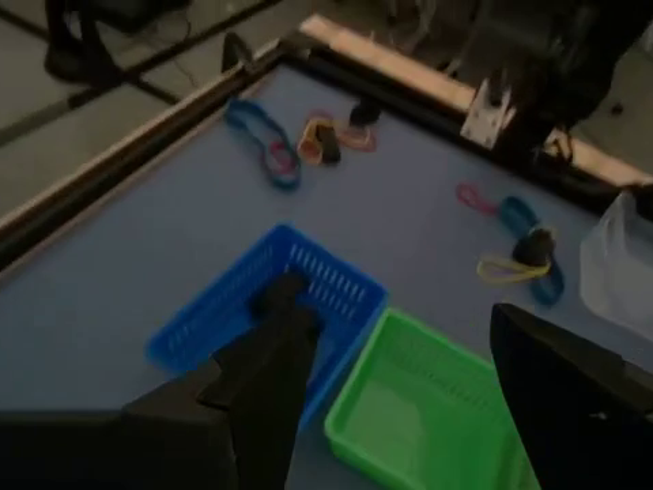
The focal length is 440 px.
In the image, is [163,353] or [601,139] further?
[601,139]

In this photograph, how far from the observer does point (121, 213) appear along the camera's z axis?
16.87 inches

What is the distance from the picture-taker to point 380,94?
63.8 cm

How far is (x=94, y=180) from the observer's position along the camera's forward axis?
43.0 cm

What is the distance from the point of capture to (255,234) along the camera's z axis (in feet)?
1.462

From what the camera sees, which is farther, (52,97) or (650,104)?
(650,104)

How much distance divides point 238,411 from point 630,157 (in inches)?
117.89

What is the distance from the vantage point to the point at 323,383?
12.20 inches

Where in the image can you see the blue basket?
[265,306]

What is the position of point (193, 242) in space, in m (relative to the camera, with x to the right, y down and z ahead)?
(-0.123, -0.002, 0.424)

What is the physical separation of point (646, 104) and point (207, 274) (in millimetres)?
3618

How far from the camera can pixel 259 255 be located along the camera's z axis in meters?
0.371

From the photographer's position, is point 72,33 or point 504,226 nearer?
point 504,226

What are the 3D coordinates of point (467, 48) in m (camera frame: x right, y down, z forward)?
(0.874, -1.219, 2.665)

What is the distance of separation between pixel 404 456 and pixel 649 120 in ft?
11.107

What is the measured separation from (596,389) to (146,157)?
48.2cm

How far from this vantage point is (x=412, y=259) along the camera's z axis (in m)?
0.466

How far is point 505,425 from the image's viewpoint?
0.349m
